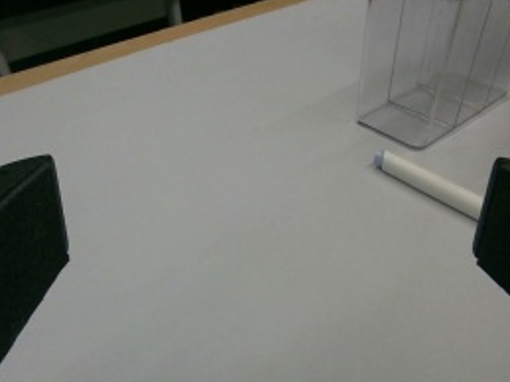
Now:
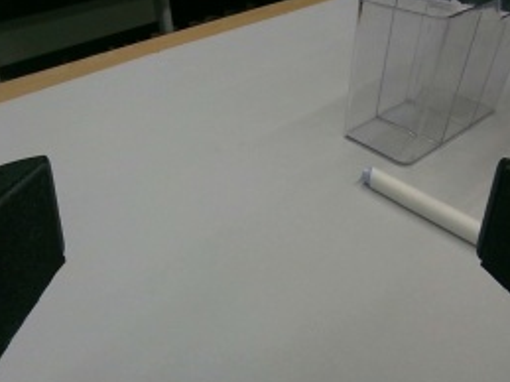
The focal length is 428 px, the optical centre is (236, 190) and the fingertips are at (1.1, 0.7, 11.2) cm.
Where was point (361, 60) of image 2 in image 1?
[372, 44]
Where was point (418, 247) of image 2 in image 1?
[432, 228]
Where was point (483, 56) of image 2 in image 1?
[496, 38]
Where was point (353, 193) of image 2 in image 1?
[366, 178]
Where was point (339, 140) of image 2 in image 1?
[351, 126]
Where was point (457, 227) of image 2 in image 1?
[472, 209]
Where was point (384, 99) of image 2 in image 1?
[396, 84]
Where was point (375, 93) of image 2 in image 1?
[386, 78]
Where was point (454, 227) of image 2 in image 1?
[469, 209]
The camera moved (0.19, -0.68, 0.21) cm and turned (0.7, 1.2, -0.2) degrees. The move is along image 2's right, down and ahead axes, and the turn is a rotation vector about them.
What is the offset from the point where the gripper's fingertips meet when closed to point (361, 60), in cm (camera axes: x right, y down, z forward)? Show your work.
Same point in image 1: (372, 44)
Lens distortion: small
Without the rotation = (372, 44) rotated by (-0.7, -1.2, 0.2) degrees = (362, 51)
Disparity in y = 51 - 60 = -9 px, too small to triangulate
Depth by eye ~ 28.6 cm
Right of the camera = (x - centre x) * depth / focal length = (361 - 236) * 28.6 / 428 = 8.4 cm
Down from the camera = (y - centre y) * depth / focal length = (60 - 190) * 28.6 / 428 = -8.7 cm
From the fingertips = (right, down, depth) - fingertips = (8.4, -8.7, 28.6) - (1.1, 0.7, 11.2) = (7.3, -9.4, 17.4) cm
Between the fingers? no
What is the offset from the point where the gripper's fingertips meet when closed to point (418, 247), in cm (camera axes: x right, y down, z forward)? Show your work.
Same point in image 1: (432, 228)
Lens distortion: small
Without the rotation = (432, 228) rotated by (-0.7, -1.2, 0.2) degrees = (421, 234)
Disparity in y = 234 - 247 = -13 px
Pixels from centre = 234 - 190 = 44 px
Depth = (focal length * move down - pixels from centre * move ahead) / disparity = (428 * (-0.68) - 44 * 0.21) / (-13) = (-291.04 - 9.24) / (-13) = -300.28 / (-13) = 23.1 cm
Right of the camera = (x - centre x) * depth / focal length = (418 - 236) * 23.1 / 428 = 9.8 cm
Down from the camera = (y - centre y) * depth / focal length = (247 - 190) * 23.1 / 428 = 3.1 cm
From the fingertips = (right, down, depth) - fingertips = (9.8, 3.1, 23.1) - (1.1, 0.7, 11.2) = (8.7, 2.4, 11.9) cm
Between the fingers? no
